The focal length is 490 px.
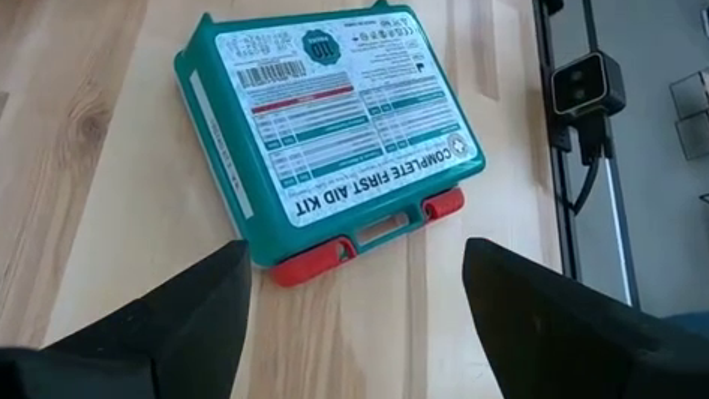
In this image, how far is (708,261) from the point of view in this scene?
2366mm

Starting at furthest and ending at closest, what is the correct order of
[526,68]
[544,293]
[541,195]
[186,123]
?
[526,68] > [541,195] > [186,123] > [544,293]

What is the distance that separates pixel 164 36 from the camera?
255 mm

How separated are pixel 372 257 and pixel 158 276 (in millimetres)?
121

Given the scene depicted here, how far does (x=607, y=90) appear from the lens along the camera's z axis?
0.378m

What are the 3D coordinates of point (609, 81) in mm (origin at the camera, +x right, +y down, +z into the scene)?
(194, -90, 381)

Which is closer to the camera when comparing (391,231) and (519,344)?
(519,344)

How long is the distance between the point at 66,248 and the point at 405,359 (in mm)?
184

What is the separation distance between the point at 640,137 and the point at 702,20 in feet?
5.113

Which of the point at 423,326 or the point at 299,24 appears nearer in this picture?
the point at 299,24

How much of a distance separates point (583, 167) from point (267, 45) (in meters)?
0.289

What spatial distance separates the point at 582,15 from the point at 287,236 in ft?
8.849

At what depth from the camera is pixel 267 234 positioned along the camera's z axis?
21.5cm

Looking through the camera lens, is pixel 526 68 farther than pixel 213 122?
Yes

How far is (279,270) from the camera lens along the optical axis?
9.20 inches

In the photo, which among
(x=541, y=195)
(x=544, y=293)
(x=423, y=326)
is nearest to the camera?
(x=544, y=293)

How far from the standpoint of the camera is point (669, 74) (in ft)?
9.077

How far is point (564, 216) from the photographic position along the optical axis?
39.5 centimetres

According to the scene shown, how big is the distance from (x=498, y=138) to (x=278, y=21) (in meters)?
0.211

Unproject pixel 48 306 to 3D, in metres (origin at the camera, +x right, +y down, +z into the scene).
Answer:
(-0.127, 0.045, 0.193)

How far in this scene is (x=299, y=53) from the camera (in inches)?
9.37

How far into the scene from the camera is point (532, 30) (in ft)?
1.492

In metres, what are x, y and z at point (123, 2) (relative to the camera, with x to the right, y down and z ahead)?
(-0.125, -0.107, 0.248)
